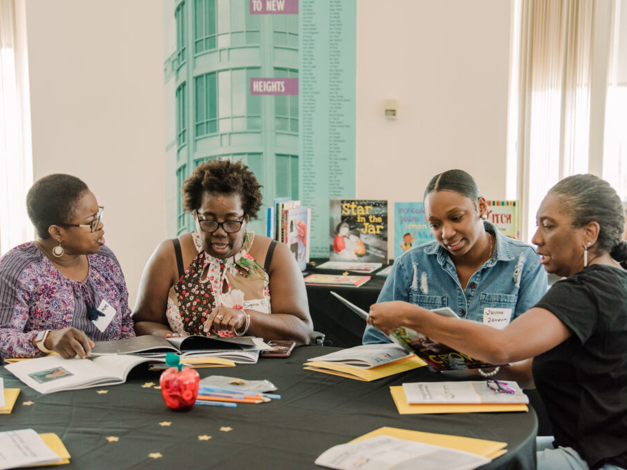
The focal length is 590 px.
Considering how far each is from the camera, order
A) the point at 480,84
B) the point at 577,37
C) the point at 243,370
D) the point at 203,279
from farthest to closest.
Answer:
the point at 577,37 > the point at 480,84 > the point at 203,279 > the point at 243,370

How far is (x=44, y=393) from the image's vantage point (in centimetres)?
158

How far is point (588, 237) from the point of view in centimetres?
164

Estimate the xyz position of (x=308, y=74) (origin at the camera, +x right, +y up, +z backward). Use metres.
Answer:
(-0.03, 1.05, -3.88)

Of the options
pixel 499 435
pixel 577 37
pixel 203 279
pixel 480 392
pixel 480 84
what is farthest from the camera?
pixel 577 37

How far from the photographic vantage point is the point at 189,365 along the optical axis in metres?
1.84

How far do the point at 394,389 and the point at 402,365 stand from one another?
0.76 feet

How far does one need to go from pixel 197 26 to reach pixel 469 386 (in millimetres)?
3286

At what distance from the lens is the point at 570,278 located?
1.58 m

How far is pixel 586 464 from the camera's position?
1.51 m

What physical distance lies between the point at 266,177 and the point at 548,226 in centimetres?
253

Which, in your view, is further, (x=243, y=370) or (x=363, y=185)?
(x=363, y=185)

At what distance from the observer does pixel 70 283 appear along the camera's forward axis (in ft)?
7.20

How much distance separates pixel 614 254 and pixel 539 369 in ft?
1.29

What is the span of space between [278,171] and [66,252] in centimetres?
195

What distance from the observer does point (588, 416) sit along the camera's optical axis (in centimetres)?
153

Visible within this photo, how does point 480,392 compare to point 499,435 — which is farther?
point 480,392

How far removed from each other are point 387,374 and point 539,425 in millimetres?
838

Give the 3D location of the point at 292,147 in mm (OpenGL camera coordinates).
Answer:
(-143, 583, -3947)

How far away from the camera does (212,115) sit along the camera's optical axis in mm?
4048

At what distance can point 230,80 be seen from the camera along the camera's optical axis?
3999 millimetres

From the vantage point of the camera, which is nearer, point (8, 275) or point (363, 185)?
point (8, 275)

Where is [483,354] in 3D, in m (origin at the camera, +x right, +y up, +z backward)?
(0.42, -0.30, -1.48)
